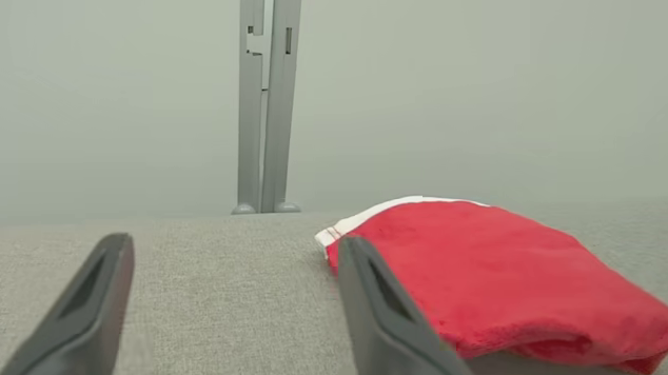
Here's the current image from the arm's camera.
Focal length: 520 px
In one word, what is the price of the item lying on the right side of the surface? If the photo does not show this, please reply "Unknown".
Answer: Unknown
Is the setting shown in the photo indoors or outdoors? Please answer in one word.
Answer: Indoors
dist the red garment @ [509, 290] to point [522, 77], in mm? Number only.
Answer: 622
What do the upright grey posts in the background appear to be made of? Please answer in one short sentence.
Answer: The upright grey posts appear to be made of metal.
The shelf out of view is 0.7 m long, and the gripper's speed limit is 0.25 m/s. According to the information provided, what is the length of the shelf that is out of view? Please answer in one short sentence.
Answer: The shelf is 0.7 m long.
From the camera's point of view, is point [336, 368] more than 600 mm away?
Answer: No
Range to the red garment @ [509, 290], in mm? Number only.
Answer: 306
